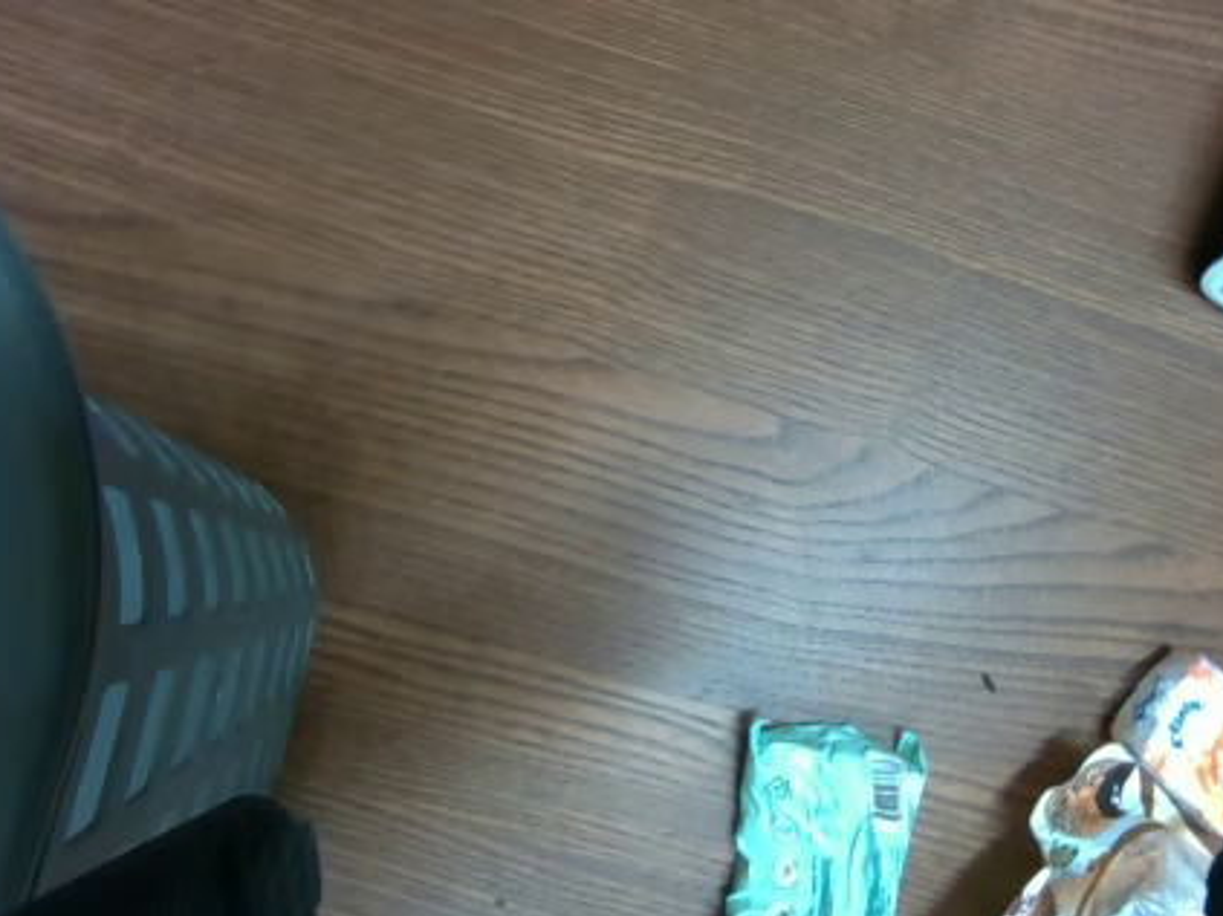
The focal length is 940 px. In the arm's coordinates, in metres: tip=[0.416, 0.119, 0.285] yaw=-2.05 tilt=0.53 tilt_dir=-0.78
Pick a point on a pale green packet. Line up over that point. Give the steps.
Pale green packet: at (828, 784)
Going straight down, the gripper lands at: (628, 640)
Error right in the picture ≈ 0.077 m
Error up in the picture ≈ -0.055 m
Picture right, in the arm's axes = (cos(yaw), sin(yaw)) = (cos(-2.05), sin(-2.05)) = (-0.461, -0.887)
Picture up, in the arm's axes = (-sin(yaw), cos(yaw)) = (0.887, -0.461)
Move = error right × picture right + error up × picture up = 0.077 × (-0.461, -0.887) + (-0.055) × (0.887, -0.461) = (-0.084, -0.043) m
New position = tip + move = (0.416, 0.119) + (-0.084, -0.043) = (0.332, 0.076) m
Distance to move = √((-0.084)² + (-0.043)²) = 0.094 m
Already lined up (within 0.02 m)? 0.094 ≥ 0.02, so no
